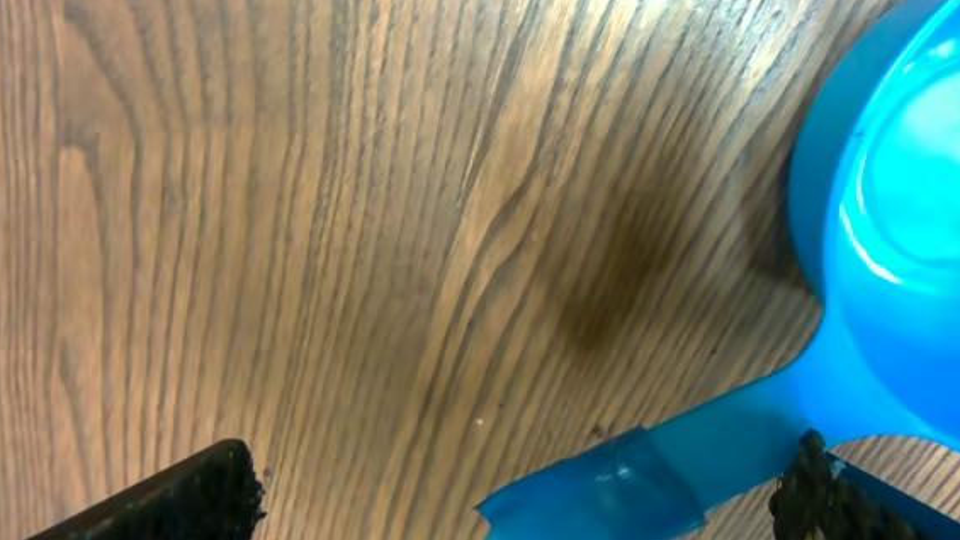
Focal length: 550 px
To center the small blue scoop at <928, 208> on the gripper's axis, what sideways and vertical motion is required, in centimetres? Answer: right: 8.9; up: 3.3
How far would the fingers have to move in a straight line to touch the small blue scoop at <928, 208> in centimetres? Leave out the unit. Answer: 10.5
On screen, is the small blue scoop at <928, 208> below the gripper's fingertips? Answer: no
